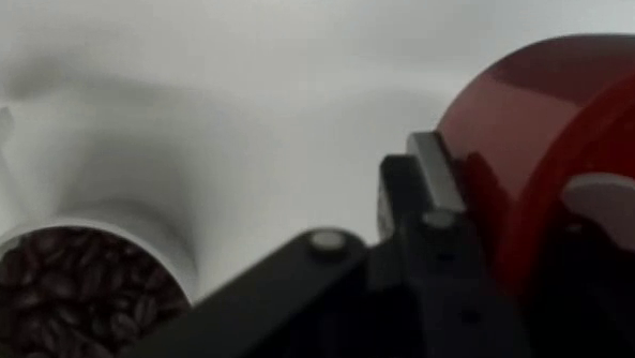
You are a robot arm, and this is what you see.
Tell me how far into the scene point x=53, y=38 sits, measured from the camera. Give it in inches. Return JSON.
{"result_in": 12.4}

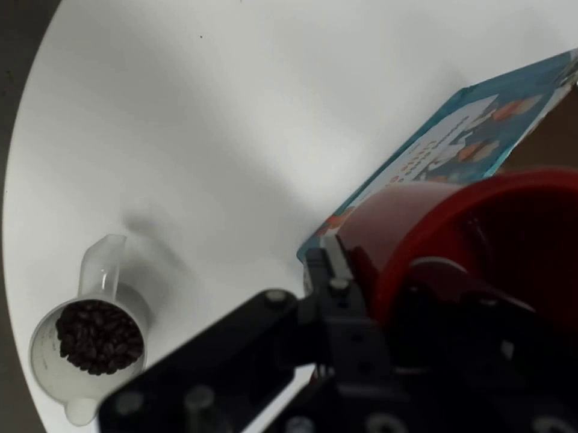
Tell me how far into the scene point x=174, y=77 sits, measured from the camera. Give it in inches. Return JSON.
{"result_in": 15.6}

